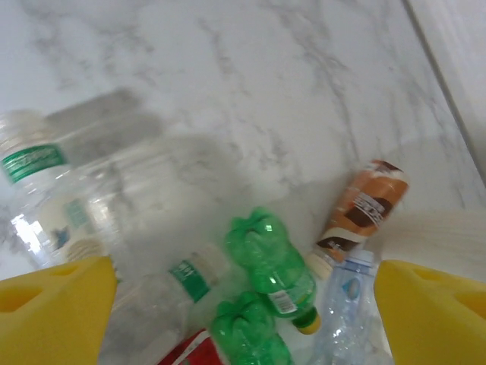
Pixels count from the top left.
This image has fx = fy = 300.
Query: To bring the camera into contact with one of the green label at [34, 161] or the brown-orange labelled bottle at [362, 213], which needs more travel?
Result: The brown-orange labelled bottle
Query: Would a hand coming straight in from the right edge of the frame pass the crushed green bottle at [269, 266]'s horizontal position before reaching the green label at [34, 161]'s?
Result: Yes
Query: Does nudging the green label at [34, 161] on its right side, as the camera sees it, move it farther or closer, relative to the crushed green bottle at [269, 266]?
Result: Farther
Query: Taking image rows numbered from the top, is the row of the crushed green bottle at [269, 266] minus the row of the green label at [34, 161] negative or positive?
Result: Positive
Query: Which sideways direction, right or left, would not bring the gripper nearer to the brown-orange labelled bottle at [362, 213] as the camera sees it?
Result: Left
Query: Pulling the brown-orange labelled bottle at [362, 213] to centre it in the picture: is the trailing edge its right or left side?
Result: Right
